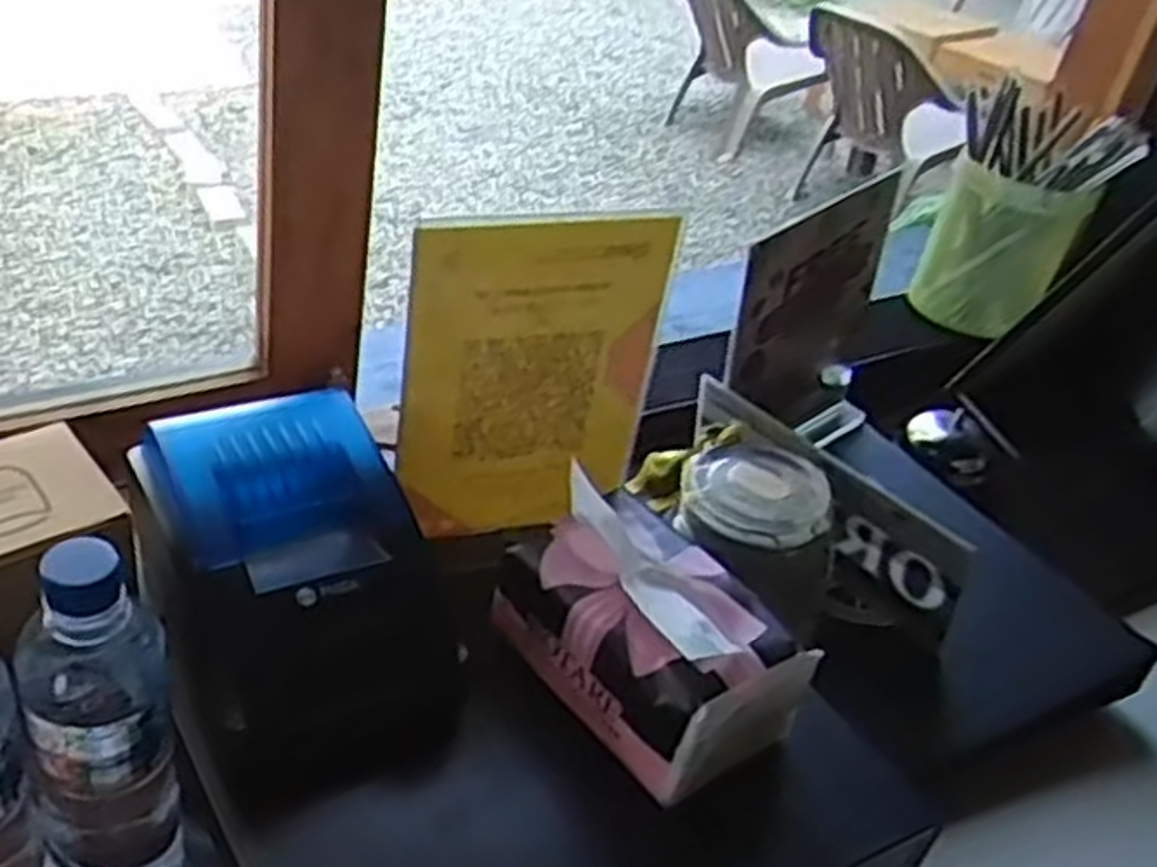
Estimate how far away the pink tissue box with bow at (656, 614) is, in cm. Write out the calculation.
Opposite edges: (529, 543), (765, 749)
Real size ≈ 15.8 cm
Size in pixels = √((765 − 529)² + (749 − 543)²) = 313 px
Focal length ≈ 1130 px
Distance from the camera = focal length × real size / size in pixels = 1130 × 15.8 / 313 = 57.0 cm
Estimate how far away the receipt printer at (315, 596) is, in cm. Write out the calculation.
Opposite edges: (232, 404), (352, 778)
Real size ≈ 19.7 cm
Size in pixels = √((352 − 232)² + (778 − 404)²) = 393 px
Distance from the camera = focal length × real size / size in pixels = 1130 × 19.7 / 393 = 56.6 cm
